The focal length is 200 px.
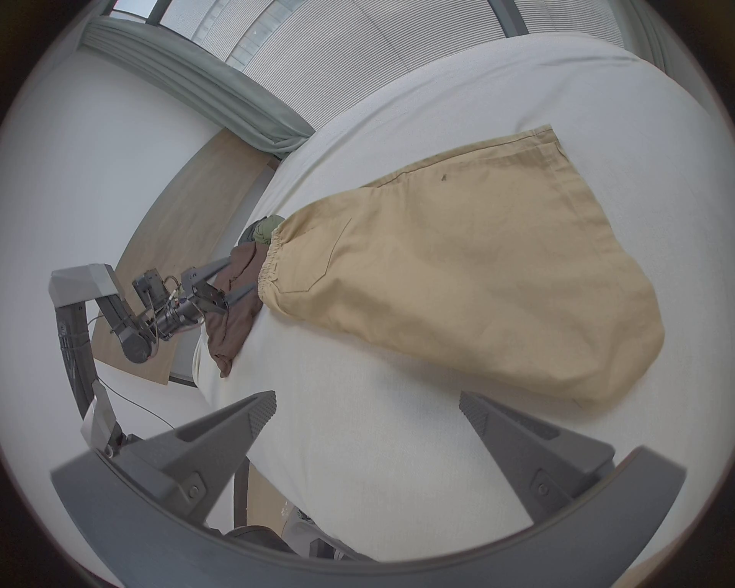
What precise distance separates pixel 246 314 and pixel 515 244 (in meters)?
0.480

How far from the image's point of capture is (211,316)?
485mm

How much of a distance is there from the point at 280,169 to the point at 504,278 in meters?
1.288

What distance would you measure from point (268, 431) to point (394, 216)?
13.33 inches

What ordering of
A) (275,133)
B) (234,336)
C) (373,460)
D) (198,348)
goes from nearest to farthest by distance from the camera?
(373,460) → (234,336) → (198,348) → (275,133)

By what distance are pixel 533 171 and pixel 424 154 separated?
16.7 cm

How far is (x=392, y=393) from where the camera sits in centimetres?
16.0

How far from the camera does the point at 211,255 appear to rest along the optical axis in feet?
2.689

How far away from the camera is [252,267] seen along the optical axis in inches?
18.35

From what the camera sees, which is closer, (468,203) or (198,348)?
(468,203)

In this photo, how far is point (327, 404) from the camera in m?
0.195

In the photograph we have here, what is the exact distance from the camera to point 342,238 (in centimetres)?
23.0

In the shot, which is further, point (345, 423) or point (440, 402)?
point (345, 423)

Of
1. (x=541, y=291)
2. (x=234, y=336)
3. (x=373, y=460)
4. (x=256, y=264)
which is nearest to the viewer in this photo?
(x=541, y=291)

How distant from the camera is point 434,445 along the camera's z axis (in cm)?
12.1

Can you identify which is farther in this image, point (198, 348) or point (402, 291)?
point (198, 348)

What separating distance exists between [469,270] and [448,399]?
0.345 feet

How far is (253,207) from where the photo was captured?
1007mm

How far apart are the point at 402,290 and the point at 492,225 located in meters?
0.107

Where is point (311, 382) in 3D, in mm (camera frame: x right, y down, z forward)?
(-66, 105, 222)

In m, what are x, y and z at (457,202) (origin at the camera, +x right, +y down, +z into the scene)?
(0.097, -0.098, 0.188)

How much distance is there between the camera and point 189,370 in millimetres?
689

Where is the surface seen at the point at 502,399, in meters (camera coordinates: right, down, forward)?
(0.092, 0.071, 0.109)
